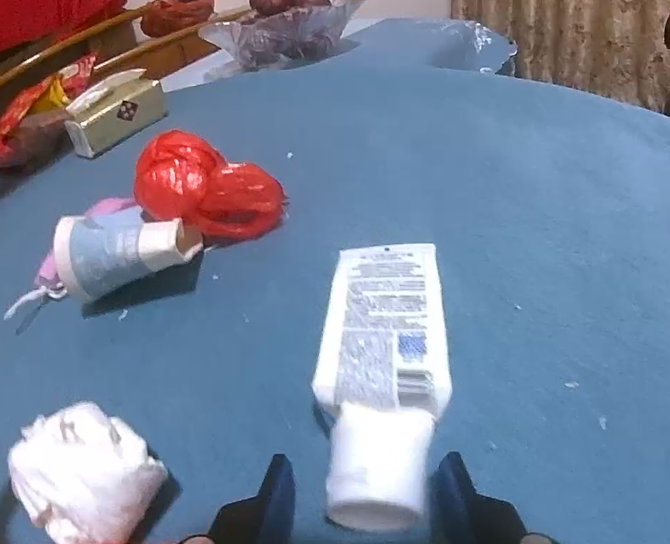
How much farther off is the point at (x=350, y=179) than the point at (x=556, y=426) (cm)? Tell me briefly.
Roughly 14.7 centimetres farther from the camera.
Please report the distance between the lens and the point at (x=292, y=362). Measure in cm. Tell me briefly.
16.8 centimetres, roughly.
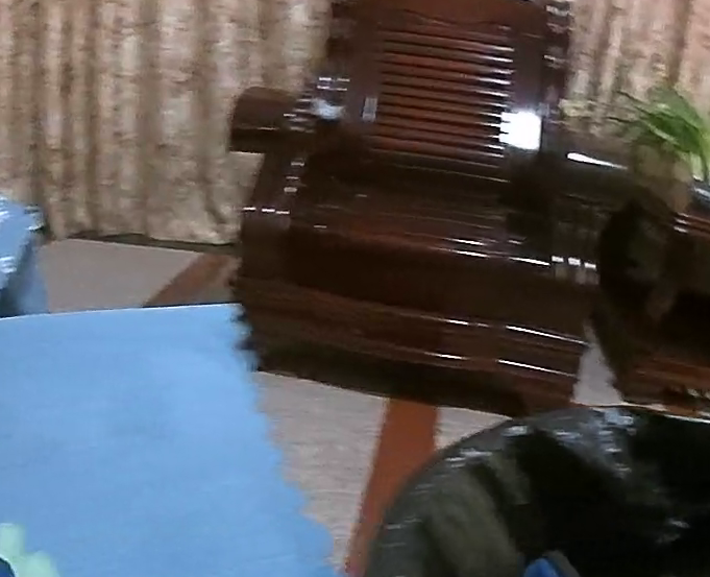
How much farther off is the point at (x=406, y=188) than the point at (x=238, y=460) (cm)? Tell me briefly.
Roughly 145.3 centimetres farther from the camera.
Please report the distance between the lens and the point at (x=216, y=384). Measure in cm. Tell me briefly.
45.4 centimetres, roughly.
